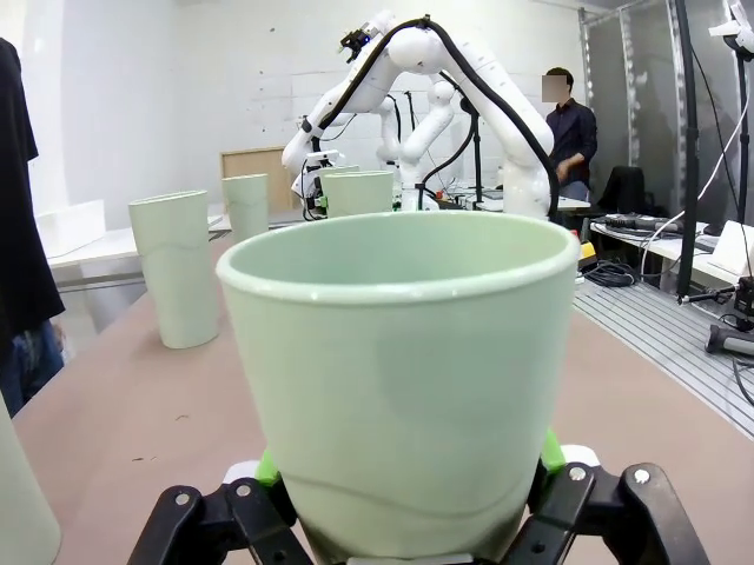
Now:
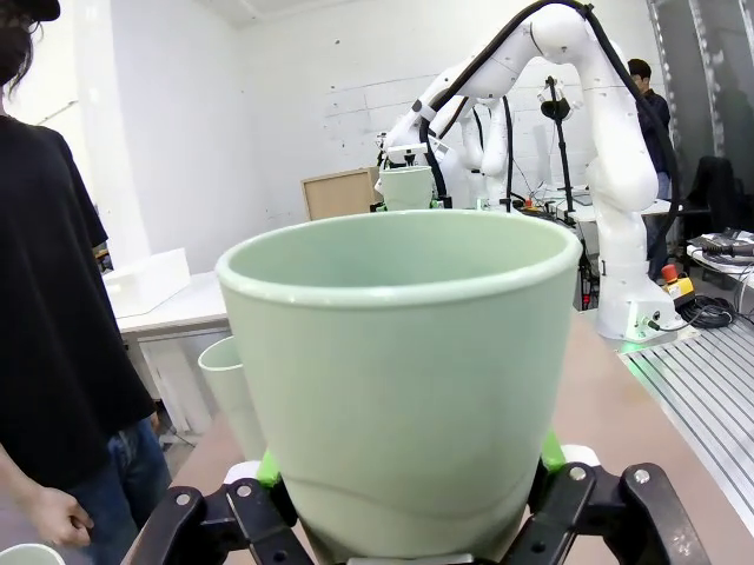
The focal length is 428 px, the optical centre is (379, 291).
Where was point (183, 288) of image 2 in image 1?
[97, 239]
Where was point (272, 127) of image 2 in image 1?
[197, 106]
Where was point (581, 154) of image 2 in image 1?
[491, 159]
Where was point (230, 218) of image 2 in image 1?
[146, 189]
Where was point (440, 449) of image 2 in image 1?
moved
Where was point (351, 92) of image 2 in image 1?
[278, 79]
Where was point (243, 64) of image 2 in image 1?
[178, 41]
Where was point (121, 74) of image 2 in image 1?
[66, 28]
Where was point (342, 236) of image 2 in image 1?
moved
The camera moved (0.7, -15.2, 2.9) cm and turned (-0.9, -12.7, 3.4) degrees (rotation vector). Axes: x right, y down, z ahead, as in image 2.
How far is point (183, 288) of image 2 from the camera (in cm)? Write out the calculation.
Same point in image 1: (97, 239)
Lens distortion: too large to triangulate
Estimated depth ≈ 153.6 cm
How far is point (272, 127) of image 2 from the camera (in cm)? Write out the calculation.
Same point in image 1: (197, 106)
Lens distortion: too large to triangulate
Estimated depth ≈ 338.9 cm
